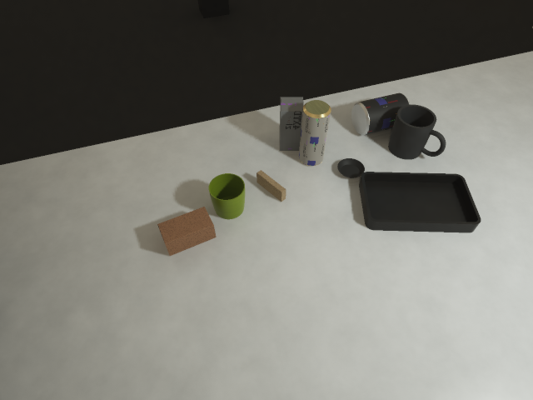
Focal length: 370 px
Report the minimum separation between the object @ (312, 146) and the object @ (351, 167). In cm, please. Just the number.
3.4
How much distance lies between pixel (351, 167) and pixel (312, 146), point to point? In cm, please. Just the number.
10.4
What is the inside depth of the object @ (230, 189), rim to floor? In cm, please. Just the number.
5.9
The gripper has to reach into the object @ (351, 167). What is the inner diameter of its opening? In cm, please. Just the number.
5.3
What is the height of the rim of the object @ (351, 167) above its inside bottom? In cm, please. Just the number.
1.0
